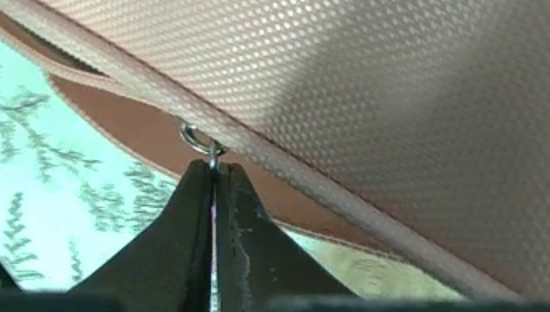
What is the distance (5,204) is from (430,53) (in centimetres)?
21.0

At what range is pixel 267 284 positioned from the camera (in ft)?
0.278

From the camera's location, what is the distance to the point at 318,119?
11.0cm

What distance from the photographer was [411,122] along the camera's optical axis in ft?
0.346

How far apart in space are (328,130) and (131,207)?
0.147 metres

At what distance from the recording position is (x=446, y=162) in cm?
10.6

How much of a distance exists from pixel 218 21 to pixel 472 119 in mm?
42

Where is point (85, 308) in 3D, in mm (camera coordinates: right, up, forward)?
(-9, -7, 34)

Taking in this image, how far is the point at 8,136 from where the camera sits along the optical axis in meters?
0.260

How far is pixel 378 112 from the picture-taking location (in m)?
0.107

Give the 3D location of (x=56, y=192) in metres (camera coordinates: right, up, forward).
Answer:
(-0.082, -0.014, 0.255)

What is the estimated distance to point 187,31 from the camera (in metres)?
0.113

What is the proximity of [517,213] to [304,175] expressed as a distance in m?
0.032

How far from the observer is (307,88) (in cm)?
10.9

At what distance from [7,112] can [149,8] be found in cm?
16.7

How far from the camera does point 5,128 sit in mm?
260

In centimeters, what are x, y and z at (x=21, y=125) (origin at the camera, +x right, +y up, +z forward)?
(-9.7, 1.2, 25.7)

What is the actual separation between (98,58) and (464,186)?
0.205ft
